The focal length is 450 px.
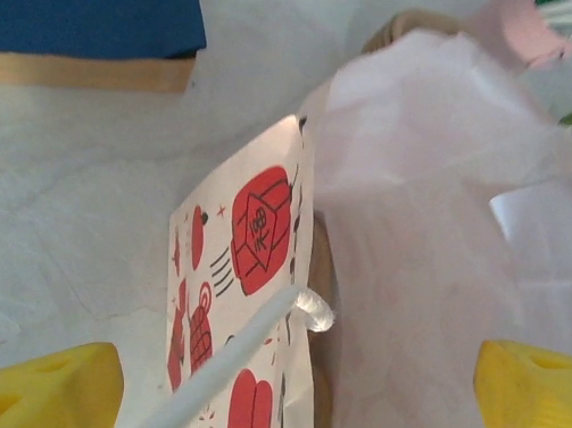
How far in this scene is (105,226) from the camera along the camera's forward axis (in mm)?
343

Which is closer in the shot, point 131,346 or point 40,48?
point 40,48

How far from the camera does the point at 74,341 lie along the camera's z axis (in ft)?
1.06

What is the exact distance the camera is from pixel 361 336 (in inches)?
12.60

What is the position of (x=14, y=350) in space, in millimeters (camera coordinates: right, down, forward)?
(-185, 93, 308)

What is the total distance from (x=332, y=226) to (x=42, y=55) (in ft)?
0.77

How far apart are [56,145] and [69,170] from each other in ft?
0.07

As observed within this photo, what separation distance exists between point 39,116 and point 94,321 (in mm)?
161

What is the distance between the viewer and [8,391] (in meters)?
0.07

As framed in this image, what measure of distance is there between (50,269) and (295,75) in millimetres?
271

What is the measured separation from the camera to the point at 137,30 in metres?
0.33

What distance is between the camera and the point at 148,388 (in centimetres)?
33.5

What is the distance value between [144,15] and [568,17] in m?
0.36

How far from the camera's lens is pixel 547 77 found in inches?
22.47

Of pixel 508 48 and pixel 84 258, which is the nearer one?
pixel 84 258

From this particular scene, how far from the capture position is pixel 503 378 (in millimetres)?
82

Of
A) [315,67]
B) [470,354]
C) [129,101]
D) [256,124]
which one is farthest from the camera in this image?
[315,67]

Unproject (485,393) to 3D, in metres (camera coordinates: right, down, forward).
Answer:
(0.040, 0.036, 0.090)

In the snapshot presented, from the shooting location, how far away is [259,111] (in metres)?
0.41

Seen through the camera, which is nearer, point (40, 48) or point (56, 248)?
point (40, 48)

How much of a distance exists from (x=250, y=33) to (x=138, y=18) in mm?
118

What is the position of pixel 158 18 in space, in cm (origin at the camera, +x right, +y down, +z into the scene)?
(-9.7, -14.9, 33.5)

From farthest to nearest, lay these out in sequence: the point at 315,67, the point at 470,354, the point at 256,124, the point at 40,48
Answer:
the point at 315,67 → the point at 256,124 → the point at 40,48 → the point at 470,354
